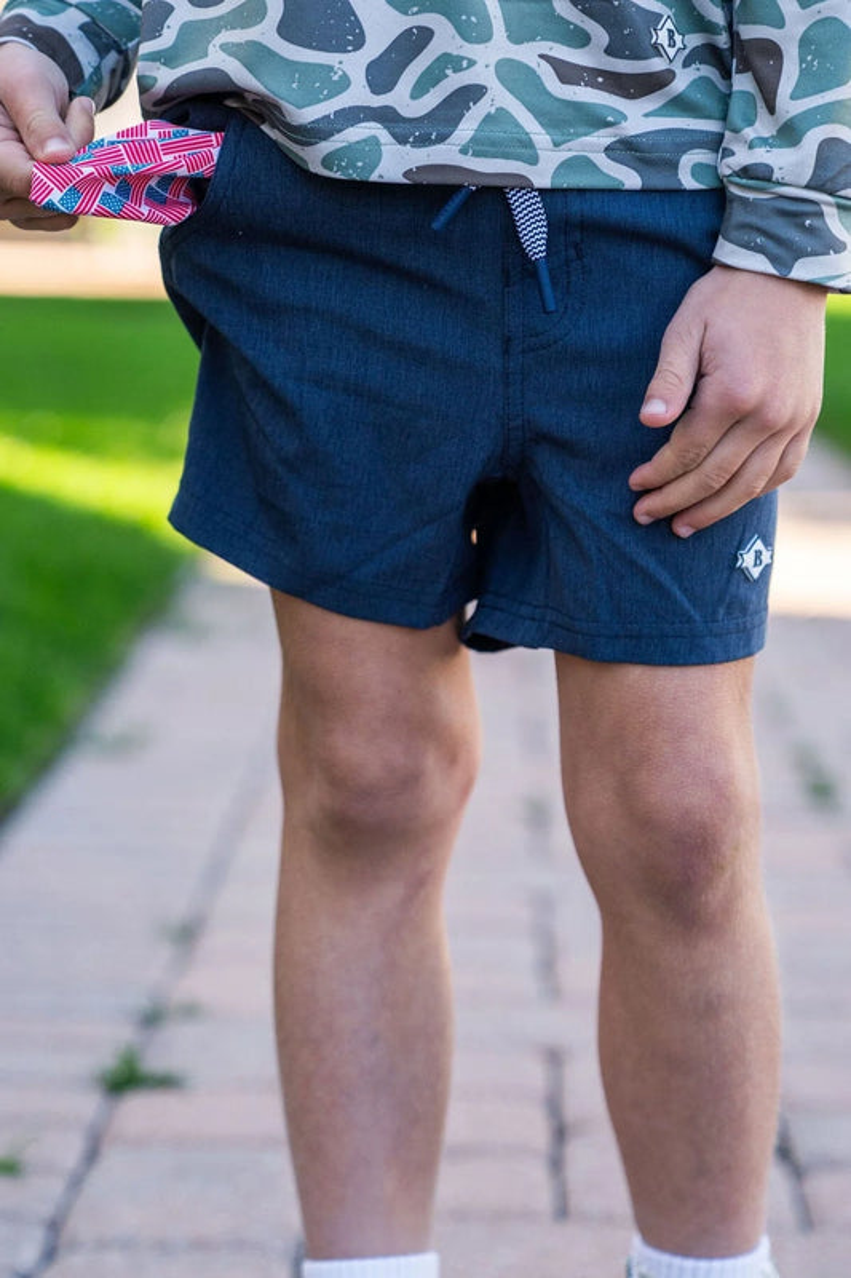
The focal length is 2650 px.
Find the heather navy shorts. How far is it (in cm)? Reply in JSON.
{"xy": [449, 411], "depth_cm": 137.4}
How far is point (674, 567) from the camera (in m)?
1.37
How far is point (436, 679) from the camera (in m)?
1.48
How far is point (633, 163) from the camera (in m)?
1.35
